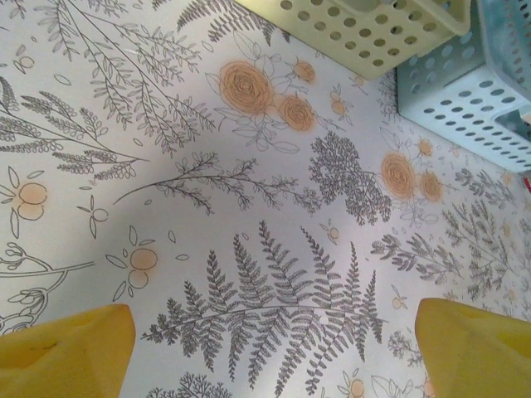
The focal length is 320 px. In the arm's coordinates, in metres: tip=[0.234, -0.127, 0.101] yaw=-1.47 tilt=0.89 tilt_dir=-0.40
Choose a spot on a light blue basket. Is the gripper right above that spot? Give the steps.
Light blue basket: at (467, 90)
Where the gripper would land: (188, 310)
Offset right in the picture ~ 0.185 m
Offset up in the picture ~ 0.153 m
Picture right, in the arm's axes = (cos(yaw), sin(yaw)) = (cos(-1.47), sin(-1.47)) = (0.101, -0.995)
Picture up, in the arm's axes = (-sin(yaw), cos(yaw)) = (0.995, 0.101)
Move = offset right * picture right + offset up * picture up = 0.185 * (0.101, -0.995) + 0.153 * (0.995, 0.101) = (0.171, -0.169) m
New position = tip + move = (0.234, -0.127) + (0.171, -0.169) = (0.405, -0.296) m
Distance to move = sqrt(0.171**2 + (-0.169)**2) = 0.240 m
Lined up (within 0.02 m)? 0.240 >= 0.02, so no
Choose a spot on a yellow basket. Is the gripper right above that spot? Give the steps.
Yellow basket: at (367, 35)
Where the gripper would land: (188, 310)
Offset right in the picture ~ 0.109 m
Offset up in the picture ~ 0.189 m
Picture right, in the arm's axes = (cos(yaw), sin(yaw)) = (cos(-1.47), sin(-1.47)) = (0.101, -0.995)
Picture up, in the arm's axes = (-sin(yaw), cos(yaw)) = (0.995, 0.101)
Move = offset right * picture right + offset up * picture up = 0.109 * (0.101, -0.995) + 0.189 * (0.995, 0.101) = (0.199, -0.089) m
New position = tip + move = (0.234, -0.127) + (0.199, -0.089) = (0.433, -0.216) m
Distance to move = sqrt(0.199**2 + (-0.089)**2) = 0.218 m
Lined up (within 0.02 m)? 0.218 >= 0.02, so no
